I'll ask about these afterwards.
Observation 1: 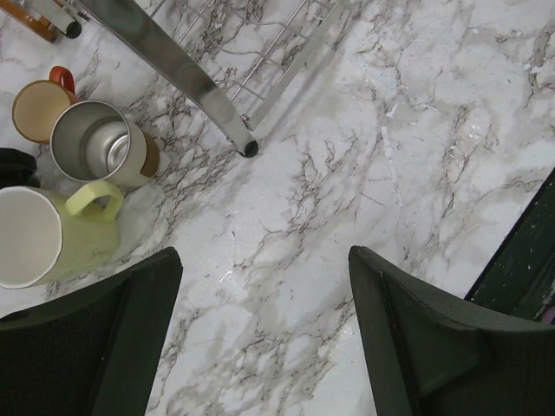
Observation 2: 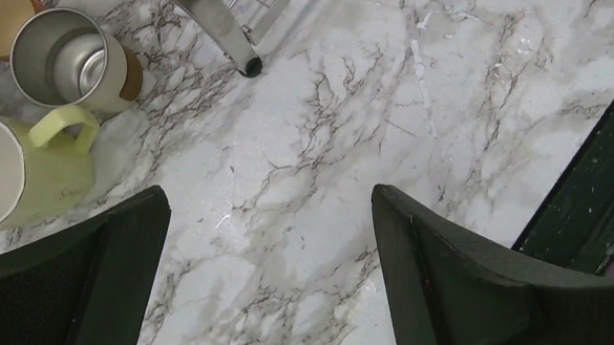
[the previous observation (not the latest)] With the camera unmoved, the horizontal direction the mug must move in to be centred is right.
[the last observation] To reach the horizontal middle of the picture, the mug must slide right.
